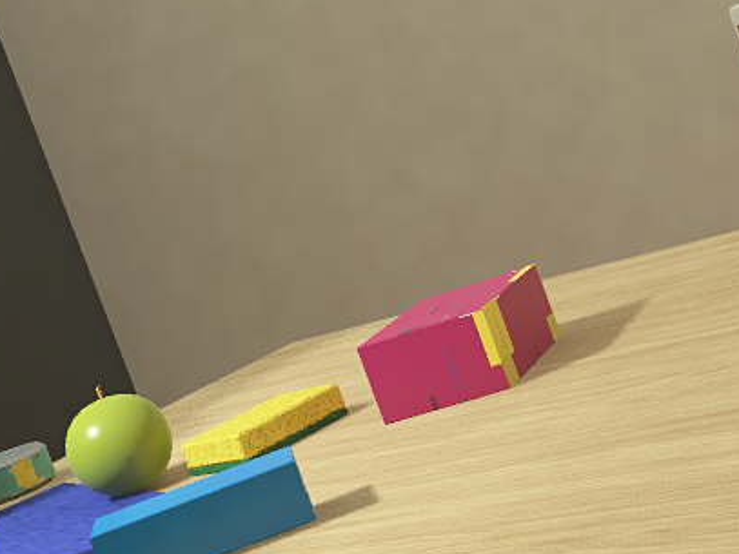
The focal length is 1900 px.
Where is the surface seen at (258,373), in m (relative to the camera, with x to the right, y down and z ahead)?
(-0.112, 0.097, 1.916)

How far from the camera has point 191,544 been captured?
1.114 metres

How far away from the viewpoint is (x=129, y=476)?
4.680 feet

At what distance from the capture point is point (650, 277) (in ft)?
5.239

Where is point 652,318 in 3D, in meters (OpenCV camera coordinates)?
(0.207, 0.031, 1.394)

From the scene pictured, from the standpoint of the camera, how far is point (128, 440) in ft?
4.660

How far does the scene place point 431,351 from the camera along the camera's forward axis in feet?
4.386

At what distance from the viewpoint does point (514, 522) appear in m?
0.956

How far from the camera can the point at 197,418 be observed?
1753 millimetres

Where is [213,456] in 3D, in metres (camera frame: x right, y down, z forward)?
(-0.117, 0.134, 1.416)

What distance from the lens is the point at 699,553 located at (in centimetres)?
79.5

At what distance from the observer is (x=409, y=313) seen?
144.0 centimetres
